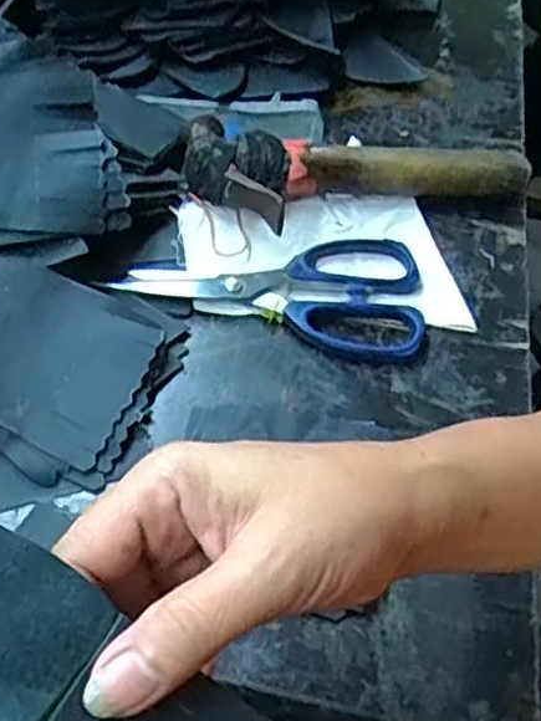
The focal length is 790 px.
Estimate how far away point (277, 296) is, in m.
0.47
